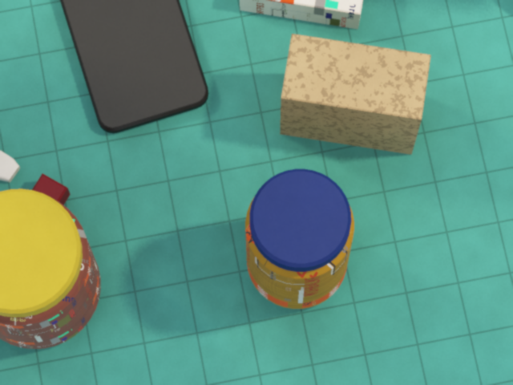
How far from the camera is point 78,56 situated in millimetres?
1160

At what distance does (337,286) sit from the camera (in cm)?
111.6

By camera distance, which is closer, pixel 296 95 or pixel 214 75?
pixel 296 95

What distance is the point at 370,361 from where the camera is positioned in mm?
1119

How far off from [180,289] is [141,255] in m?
0.033

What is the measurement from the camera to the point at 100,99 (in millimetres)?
1151

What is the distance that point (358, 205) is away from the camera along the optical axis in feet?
3.753

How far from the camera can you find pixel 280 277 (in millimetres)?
1043

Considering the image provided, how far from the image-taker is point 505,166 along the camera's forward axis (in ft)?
3.773

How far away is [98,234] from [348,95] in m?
0.184

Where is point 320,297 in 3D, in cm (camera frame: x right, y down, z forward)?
(3.8, 6.3, 110.1)

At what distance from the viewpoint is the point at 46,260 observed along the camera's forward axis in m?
1.029

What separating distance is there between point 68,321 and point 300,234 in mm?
154

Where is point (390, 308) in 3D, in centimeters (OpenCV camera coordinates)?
(8.3, 7.2, 112.7)

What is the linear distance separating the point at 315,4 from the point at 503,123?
141mm

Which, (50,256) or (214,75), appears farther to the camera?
(214,75)
